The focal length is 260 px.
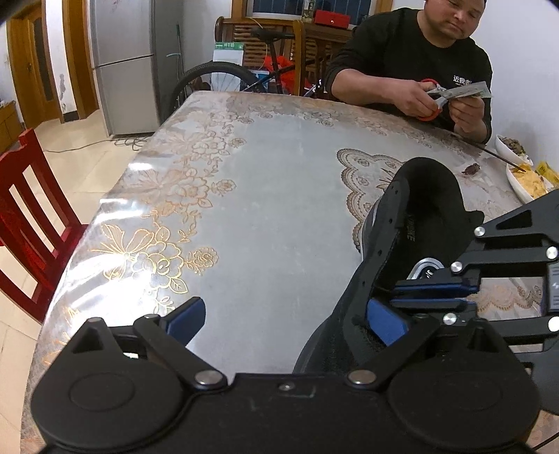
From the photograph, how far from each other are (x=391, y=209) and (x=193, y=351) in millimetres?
189

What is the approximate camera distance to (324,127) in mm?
469

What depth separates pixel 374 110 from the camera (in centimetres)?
57.9

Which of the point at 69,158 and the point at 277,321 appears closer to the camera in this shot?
the point at 277,321

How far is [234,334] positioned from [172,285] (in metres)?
0.077

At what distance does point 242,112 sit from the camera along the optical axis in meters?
0.478

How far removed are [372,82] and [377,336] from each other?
60.0cm

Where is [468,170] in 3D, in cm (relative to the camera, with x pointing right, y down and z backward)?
(39.4, -14.9, -45.0)

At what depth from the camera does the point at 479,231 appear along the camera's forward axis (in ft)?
0.408

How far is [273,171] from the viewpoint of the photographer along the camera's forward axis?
353mm

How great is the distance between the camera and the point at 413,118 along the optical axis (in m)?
0.595

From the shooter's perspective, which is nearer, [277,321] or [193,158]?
[277,321]

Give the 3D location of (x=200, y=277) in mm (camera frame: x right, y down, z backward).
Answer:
(-82, 37, -237)

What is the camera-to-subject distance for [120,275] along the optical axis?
22.4 centimetres

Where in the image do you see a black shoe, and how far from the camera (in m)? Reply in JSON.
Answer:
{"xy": [429, 202], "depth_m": 0.245}

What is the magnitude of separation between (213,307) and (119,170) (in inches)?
67.19

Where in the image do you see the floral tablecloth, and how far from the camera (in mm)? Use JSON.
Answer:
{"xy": [265, 195], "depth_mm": 320}

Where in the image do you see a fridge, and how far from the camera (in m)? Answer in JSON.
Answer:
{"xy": [122, 63], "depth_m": 1.218}

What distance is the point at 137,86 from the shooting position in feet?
4.555

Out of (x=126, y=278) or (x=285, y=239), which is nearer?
(x=126, y=278)
